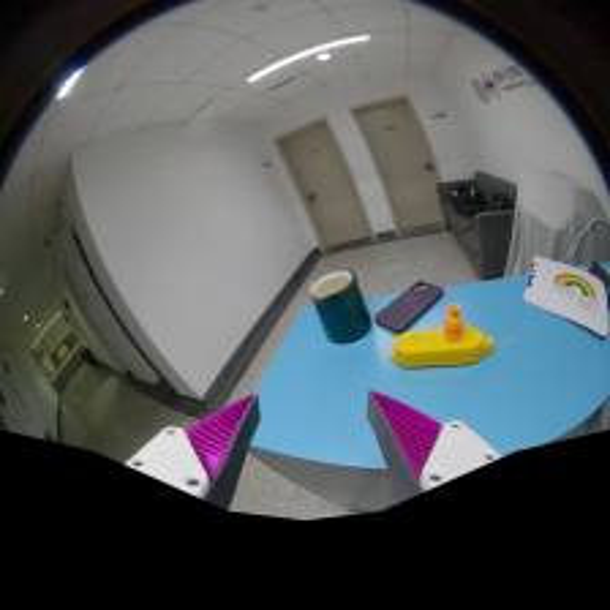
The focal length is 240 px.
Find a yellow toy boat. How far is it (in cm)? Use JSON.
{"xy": [442, 339], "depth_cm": 33.0}
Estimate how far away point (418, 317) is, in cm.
43.5
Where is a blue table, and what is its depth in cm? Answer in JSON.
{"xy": [341, 396], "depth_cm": 36.6}
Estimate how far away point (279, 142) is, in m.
3.007
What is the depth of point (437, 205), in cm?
283.6
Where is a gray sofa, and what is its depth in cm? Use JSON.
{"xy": [486, 224], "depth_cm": 120.6}
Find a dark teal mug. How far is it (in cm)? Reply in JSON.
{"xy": [339, 306], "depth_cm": 42.8}
